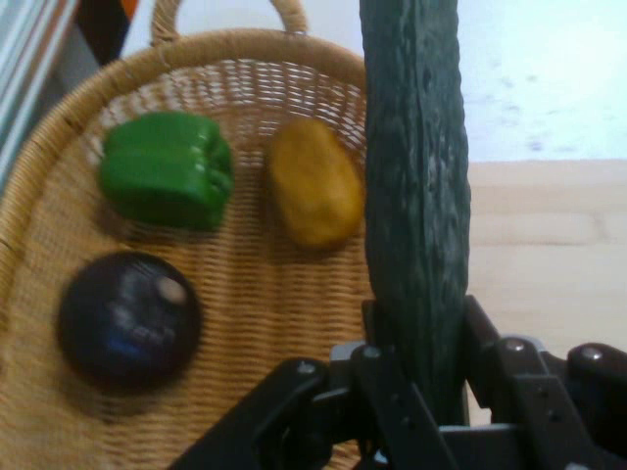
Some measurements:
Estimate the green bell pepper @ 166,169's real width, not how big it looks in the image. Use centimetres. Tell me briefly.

The green bell pepper @ 166,169: about 8.4 cm.

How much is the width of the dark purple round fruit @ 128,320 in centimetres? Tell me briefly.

Close to 7.7 cm.

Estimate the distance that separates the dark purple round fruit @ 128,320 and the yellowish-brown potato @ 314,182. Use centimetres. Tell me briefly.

Best guess: 13.7 cm.

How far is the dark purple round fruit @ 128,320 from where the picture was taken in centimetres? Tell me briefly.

The camera is 31.3 cm from the dark purple round fruit @ 128,320.

